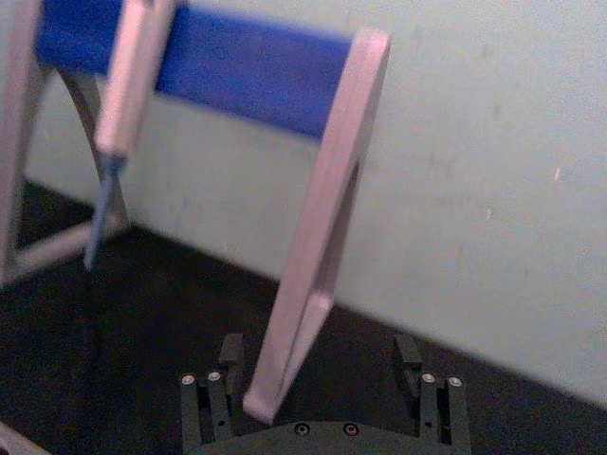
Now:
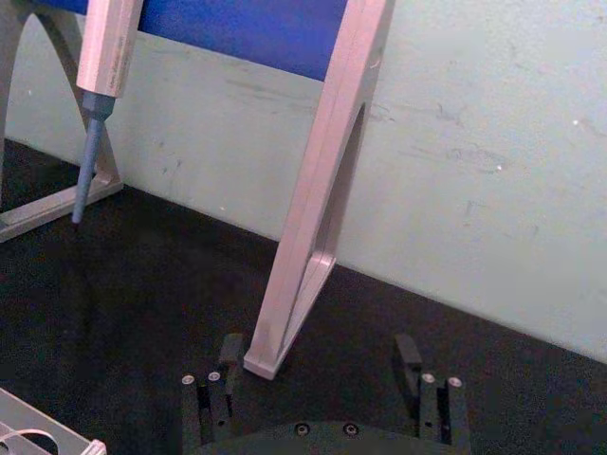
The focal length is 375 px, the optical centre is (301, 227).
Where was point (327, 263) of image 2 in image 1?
[326, 301]
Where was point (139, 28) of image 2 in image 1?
[155, 88]
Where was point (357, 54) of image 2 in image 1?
[349, 115]
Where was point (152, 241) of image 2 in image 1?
[157, 279]
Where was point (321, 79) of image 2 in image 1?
[320, 132]
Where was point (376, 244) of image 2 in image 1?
[373, 283]
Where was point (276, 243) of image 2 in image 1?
[277, 281]
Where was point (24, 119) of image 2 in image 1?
[42, 162]
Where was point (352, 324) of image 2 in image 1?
[350, 363]
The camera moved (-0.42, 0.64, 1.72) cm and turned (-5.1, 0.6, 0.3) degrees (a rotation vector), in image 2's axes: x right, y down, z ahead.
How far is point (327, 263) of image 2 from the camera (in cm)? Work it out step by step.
Same point in image 1: (326, 301)
Lens distortion: small
With the camera's turn undone = (326, 301) rotated by (5.1, -0.6, -0.3) degrees = (322, 267)
Shift in x = 322 - 327 = -5 px, too small to triangulate
Depth: about 38.3 cm
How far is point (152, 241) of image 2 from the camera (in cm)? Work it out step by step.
Same point in image 1: (157, 279)
Lens distortion: small
With the camera's turn undone = (157, 279) rotated by (5.1, -0.6, -0.3) degrees = (154, 246)
Shift in y = 246 - 241 = 5 px, too small to triangulate
Depth: about 38.8 cm
